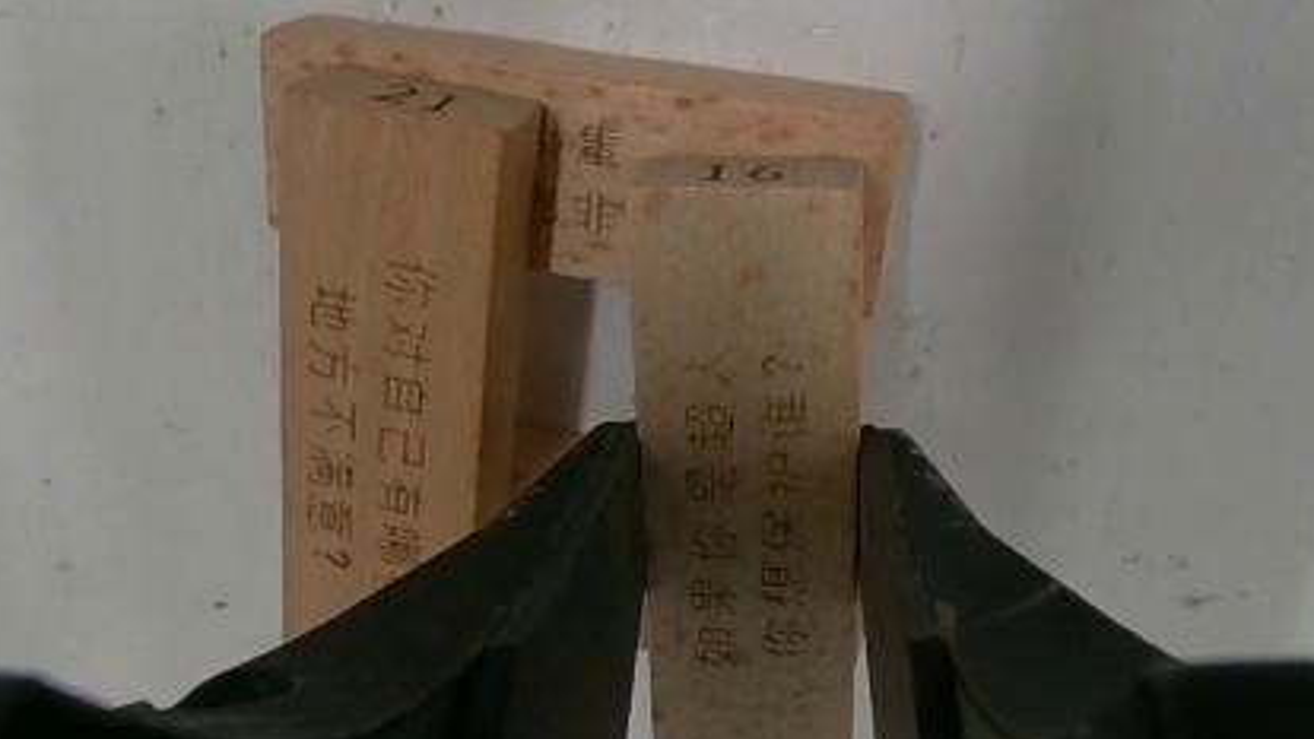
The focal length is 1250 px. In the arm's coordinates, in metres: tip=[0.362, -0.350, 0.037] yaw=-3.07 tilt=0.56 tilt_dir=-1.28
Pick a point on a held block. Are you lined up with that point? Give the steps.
Held block: at (750, 287)
Spot straight below the gripper: (747, 454)
Offset right in the image ≈ 0.003 m
Offset up in the image ≈ 0.025 m
Image right, in the arm's axes = (cos(yaw), sin(yaw)) = (cos(-3.07), sin(-3.07)) = (-0.997, -0.072)
Image up, in the arm's axes = (-sin(yaw), cos(yaw)) = (0.072, -0.997)
Move = offset right × image right + offset up × image up = 0.003 × (-0.997, -0.072) + 0.025 × (0.072, -0.997) = (-0.001, -0.025) m
Goal = tip + move = (0.362, -0.350) + (-0.001, -0.025) = (0.361, -0.375) m
Length of the move = √((-0.001)² + (-0.025)²) = 0.025 m
Lined up (within 0.02 m)? 0.025 ≥ 0.02, so no
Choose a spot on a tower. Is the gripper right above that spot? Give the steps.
Tower: at (591, 128)
Spot straight below the gripper: (747, 454)
Offset right in the image ≈ -0.017 m
Offset up in the image ≈ 0.039 m
Image right, in the arm's axes = (cos(yaw), sin(yaw)) = (cos(-3.07), sin(-3.07)) = (-0.997, -0.072)
Image up, in the arm's axes = (-sin(yaw), cos(yaw)) = (0.072, -0.997)
Move = offset right × image right + offset up × image up = -0.017 × (-0.997, -0.072) + 0.039 × (0.072, -0.997) = (0.020, -0.038) m
Goal = tip + move = (0.362, -0.350) + (0.020, -0.038) = (0.382, -0.388) m
Length of the move = √(0.020² + (-0.038)²) = 0.043 m
Lined up (within 0.02 m)? 0.043 ≥ 0.02, so no
